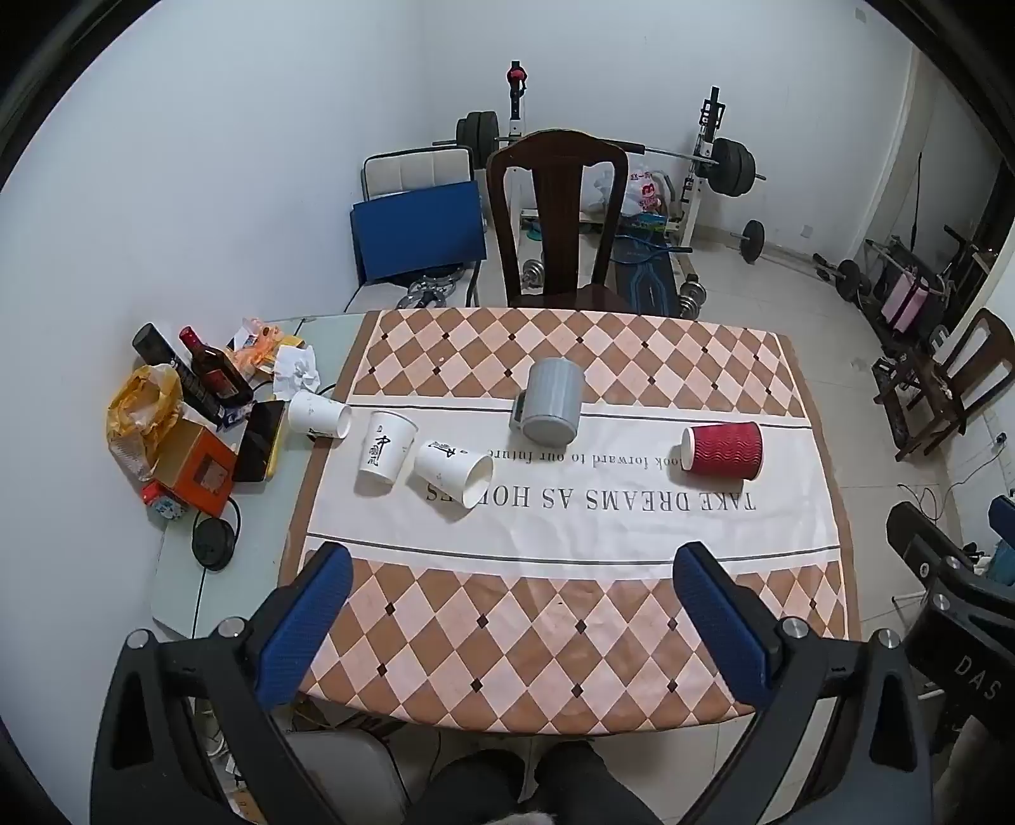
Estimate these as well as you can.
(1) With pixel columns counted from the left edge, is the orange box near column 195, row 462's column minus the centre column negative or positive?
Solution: negative
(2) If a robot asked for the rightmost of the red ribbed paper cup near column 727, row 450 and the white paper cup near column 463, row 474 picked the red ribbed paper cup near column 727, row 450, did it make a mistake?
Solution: no
